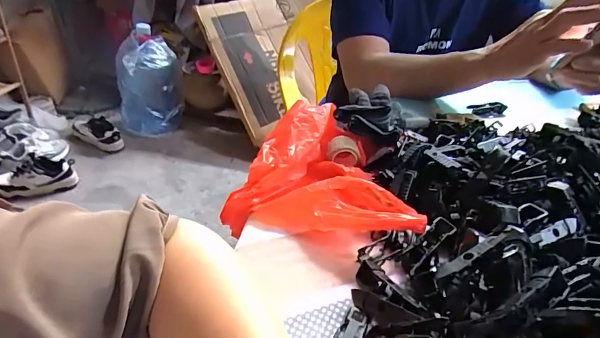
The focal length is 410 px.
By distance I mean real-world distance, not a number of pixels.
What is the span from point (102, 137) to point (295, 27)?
4.032ft

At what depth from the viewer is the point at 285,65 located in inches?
53.29

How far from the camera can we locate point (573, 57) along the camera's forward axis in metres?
0.567

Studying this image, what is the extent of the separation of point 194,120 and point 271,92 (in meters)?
0.558

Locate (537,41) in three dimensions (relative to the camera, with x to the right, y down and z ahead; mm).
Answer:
(317, -170, 542)

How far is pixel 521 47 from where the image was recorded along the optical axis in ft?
1.848

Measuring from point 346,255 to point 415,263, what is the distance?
61 mm

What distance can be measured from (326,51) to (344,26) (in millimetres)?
597

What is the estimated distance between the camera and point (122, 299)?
0.248 metres

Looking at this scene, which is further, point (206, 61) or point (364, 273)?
point (206, 61)

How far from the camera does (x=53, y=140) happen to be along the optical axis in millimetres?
2042

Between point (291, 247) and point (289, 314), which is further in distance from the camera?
point (291, 247)

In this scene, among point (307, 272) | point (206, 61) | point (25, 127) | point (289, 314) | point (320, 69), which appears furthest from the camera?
point (206, 61)

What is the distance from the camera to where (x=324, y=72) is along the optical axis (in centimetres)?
161.1

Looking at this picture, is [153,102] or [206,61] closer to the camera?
[153,102]

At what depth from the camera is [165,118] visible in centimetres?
227.7

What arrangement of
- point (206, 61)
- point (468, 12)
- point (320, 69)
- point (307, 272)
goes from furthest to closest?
point (206, 61) → point (320, 69) → point (468, 12) → point (307, 272)

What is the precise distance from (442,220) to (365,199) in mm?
82

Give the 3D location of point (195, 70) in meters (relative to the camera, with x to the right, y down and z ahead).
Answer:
(-0.636, -0.597, 2.577)

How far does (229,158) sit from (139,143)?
48.7cm

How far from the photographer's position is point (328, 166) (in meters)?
0.457

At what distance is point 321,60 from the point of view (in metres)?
1.554

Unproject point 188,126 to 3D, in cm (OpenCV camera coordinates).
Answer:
(-64.0, -24.2, 240.8)
